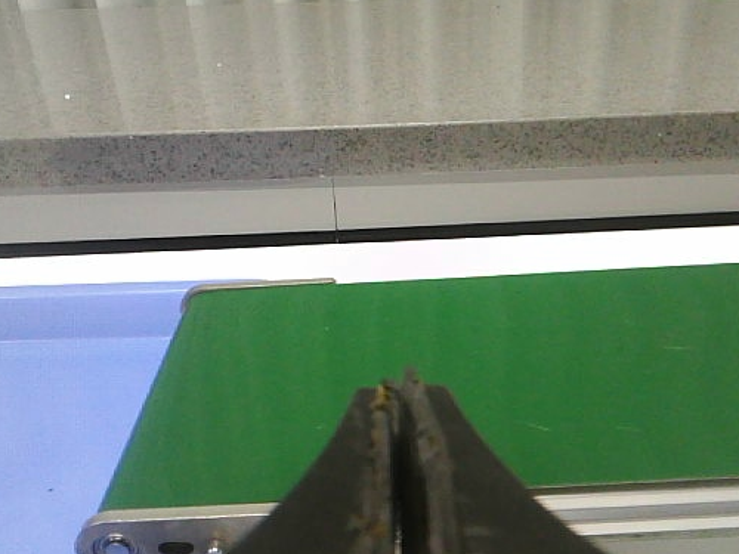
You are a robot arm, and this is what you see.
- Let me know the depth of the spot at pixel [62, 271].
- around 21.6 inches
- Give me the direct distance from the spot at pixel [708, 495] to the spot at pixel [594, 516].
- around 1.5 inches
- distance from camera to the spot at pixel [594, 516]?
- around 9.8 inches
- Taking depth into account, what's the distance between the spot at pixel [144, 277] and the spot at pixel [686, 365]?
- around 15.0 inches
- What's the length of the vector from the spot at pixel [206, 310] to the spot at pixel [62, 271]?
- around 9.4 inches
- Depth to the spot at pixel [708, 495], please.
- around 9.7 inches
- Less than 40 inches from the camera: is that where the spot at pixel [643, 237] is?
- yep
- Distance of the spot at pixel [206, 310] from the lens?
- around 14.2 inches
